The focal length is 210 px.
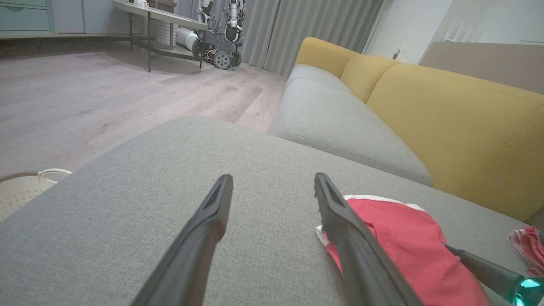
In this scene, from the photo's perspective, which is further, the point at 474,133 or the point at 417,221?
the point at 474,133

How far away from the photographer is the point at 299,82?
1360mm

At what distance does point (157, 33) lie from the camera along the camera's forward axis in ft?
8.71

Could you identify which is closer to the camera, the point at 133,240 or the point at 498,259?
the point at 133,240

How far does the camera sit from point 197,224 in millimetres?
73

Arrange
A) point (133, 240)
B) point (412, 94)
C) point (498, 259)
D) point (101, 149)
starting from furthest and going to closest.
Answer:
point (412, 94) → point (101, 149) → point (498, 259) → point (133, 240)

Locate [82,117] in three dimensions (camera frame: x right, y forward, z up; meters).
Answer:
(-0.895, 0.951, 0.218)

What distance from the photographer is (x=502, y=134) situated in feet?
1.86

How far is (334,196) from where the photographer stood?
0.09 m

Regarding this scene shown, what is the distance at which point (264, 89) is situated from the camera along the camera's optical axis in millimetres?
2372

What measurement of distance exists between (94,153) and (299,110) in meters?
0.81

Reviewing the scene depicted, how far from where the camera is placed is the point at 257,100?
1.94 m

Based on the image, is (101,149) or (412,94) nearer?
(101,149)

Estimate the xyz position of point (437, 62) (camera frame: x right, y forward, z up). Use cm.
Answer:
(116.5, 141.2, 70.9)

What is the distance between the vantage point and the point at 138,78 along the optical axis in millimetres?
1524

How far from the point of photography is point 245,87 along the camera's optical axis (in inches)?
86.11

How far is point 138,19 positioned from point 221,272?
9.246 feet

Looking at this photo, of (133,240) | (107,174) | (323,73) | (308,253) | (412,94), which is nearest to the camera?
(133,240)

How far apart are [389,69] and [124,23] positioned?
2364 millimetres

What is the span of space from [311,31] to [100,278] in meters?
3.76

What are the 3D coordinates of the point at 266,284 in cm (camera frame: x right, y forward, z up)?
(-0.6, 20.1, -11.9)

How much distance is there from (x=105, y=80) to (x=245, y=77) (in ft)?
5.06

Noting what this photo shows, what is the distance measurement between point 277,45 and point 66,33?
2626mm
